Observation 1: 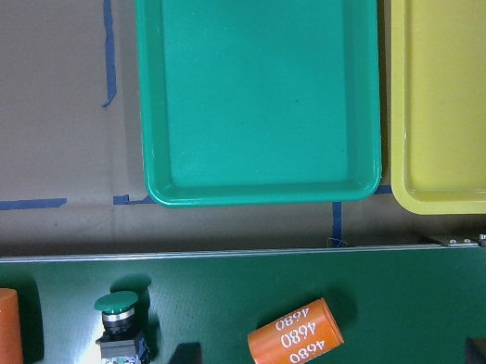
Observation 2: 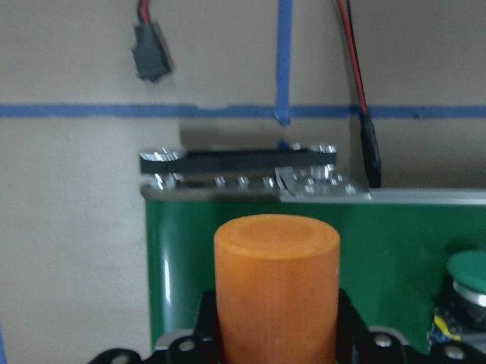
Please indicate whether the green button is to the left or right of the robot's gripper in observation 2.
right
